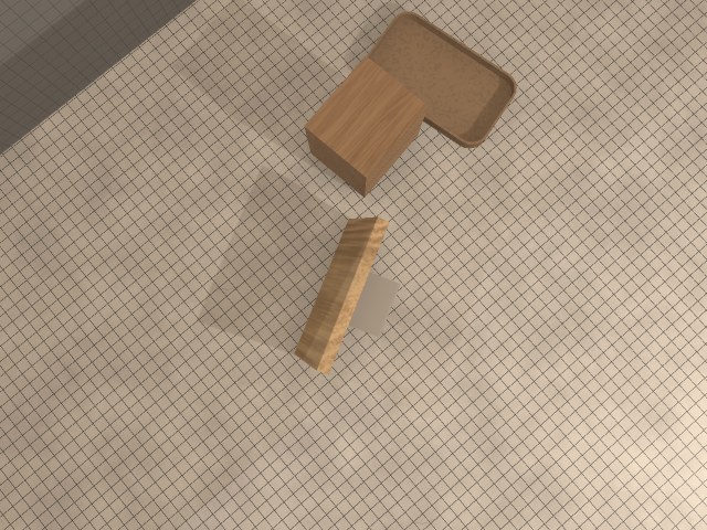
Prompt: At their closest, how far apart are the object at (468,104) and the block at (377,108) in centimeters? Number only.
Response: 1.0

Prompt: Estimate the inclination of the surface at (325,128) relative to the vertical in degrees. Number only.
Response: 90

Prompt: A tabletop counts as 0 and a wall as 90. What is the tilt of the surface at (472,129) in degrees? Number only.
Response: 0

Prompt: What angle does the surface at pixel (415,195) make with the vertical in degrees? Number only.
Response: 90

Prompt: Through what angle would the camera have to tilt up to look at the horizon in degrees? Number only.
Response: 84

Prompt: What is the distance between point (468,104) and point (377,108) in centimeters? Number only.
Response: 14.3

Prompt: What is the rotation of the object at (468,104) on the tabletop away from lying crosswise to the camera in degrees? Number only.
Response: 35

